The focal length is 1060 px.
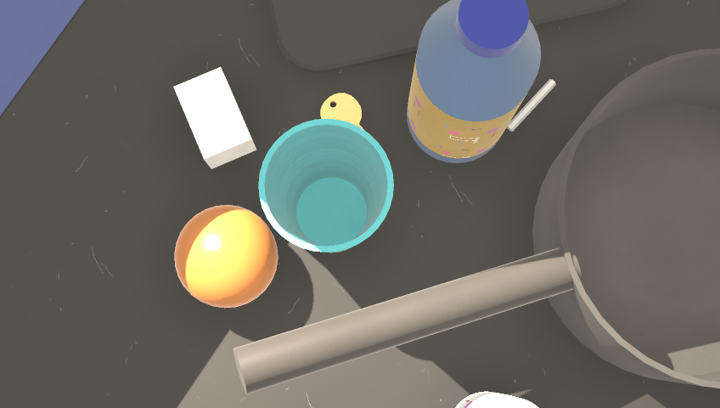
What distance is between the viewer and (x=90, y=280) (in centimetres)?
61.2

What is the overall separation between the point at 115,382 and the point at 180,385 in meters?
0.037

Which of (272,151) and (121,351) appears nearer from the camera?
(272,151)

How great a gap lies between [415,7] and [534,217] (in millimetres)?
142

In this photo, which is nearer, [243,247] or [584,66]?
[243,247]

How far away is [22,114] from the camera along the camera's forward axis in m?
0.627

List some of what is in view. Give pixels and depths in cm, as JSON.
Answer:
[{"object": "ball", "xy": [226, 256], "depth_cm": 55.7}, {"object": "bottle", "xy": [470, 76], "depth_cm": 47.7}]

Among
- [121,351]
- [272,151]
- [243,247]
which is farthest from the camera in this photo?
[121,351]

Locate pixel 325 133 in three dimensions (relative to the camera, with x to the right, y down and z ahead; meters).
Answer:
(-0.017, -0.036, 0.538)

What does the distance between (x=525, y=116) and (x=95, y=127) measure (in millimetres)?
254

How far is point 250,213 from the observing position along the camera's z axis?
22.76 inches

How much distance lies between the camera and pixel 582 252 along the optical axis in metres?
0.610

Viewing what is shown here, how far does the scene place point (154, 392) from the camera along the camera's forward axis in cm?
60.2

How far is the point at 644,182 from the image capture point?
0.616 m

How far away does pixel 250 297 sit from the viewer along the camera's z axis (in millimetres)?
574

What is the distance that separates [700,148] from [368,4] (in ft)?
0.696

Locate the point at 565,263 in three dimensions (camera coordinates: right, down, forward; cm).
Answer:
(10.0, 2.9, 51.8)

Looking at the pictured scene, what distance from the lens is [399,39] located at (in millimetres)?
623
